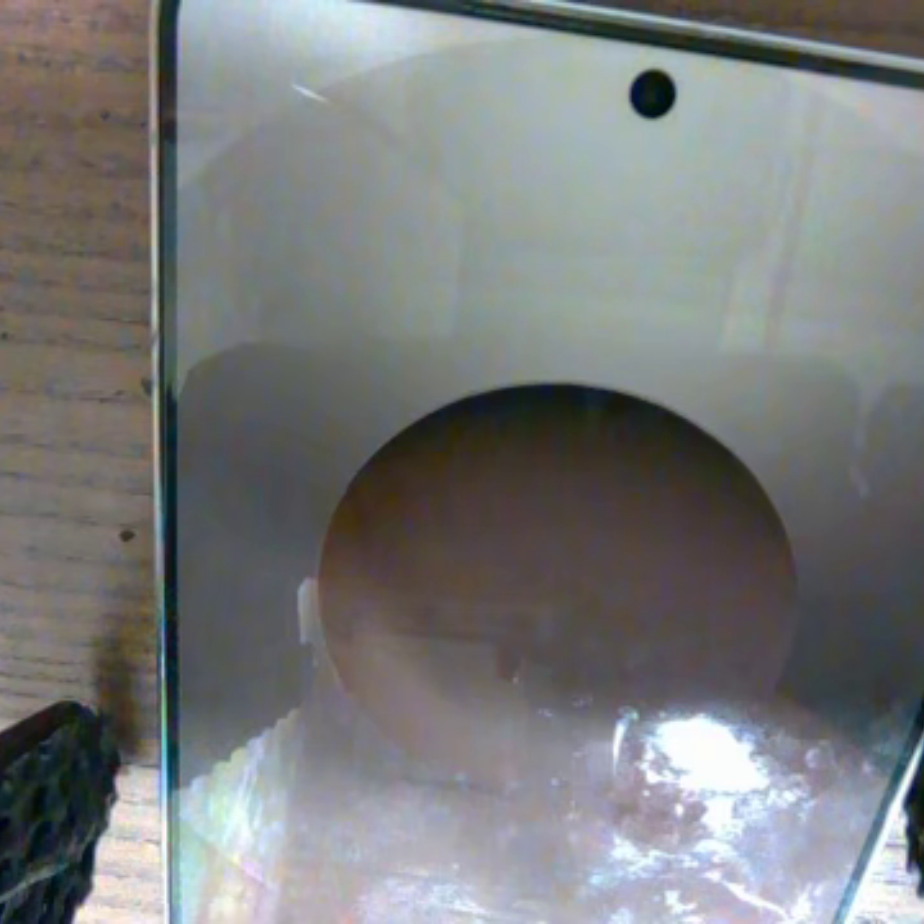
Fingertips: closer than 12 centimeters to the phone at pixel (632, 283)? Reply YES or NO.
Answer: YES
